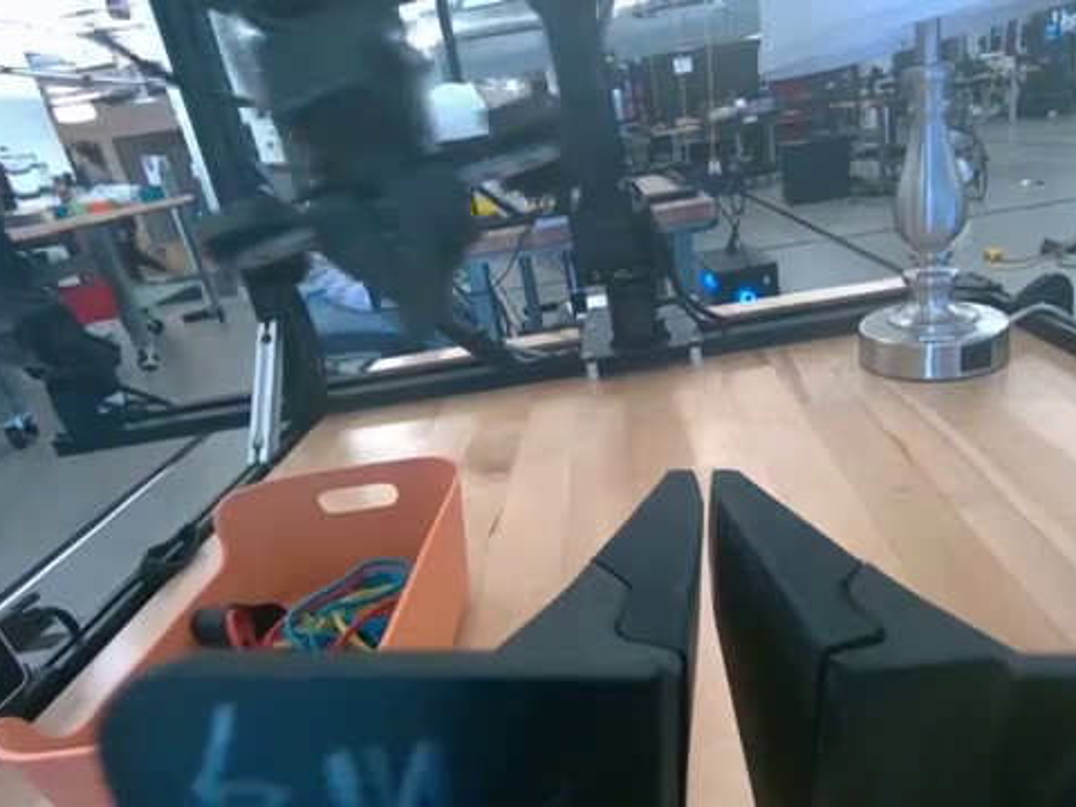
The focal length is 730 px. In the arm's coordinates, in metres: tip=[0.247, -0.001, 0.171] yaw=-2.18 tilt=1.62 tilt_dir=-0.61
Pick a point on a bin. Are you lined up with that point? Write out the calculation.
Bin: pixel (353, 527)
Spot straight below the gripper: below the image
Gap right in the image ≈ -0.187 m
Gap up in the image ≈ 0.267 m
Image right, in the arm's axes = (cos(yaw), sin(yaw)) = (cos(-2.18), sin(-2.18)) = (-0.572, -0.820)
Image up, in the arm's axes = (-sin(yaw), cos(yaw)) = (0.820, -0.572)
Move = gap right * image right + gap up * image up = -0.187 * (-0.572, -0.820) + 0.267 * (0.820, -0.572) = (0.326, 0.001) m
Target = tip + move = (0.247, -0.001) + (0.326, 0.001) = (0.573, 0.000) m
Distance to move = sqrt(0.326^2 + 0.001^2) = 0.326 m
Lined up (within 0.02 m)? 0.326 >= 0.02, so no
